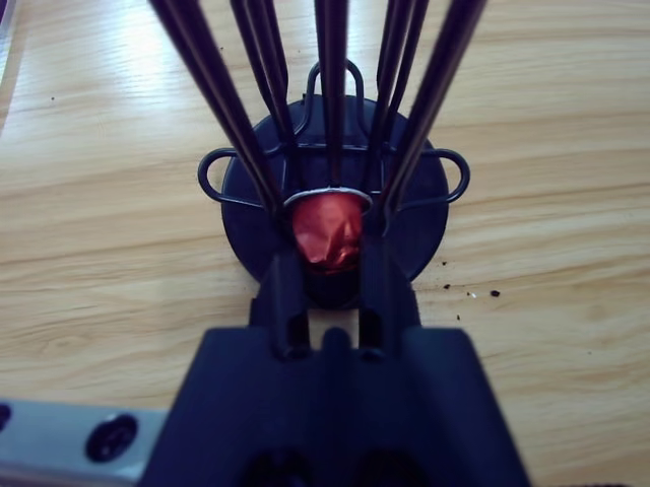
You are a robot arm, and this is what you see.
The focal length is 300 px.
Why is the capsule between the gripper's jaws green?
The capsule isn't green; it's red with a silvery rim.
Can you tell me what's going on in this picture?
A dark gripper is at a crumpled red coffee capsule on a black wire stand with a round base, which sits on a light wood-grain surface.
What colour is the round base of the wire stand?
Black
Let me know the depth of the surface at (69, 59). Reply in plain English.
From the viewpoint of this photo, the surface at (69, 59) is 17.5 cm away.
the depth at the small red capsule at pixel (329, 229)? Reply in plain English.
The small red capsule at pixel (329, 229) sits 10.9 cm from the camera.
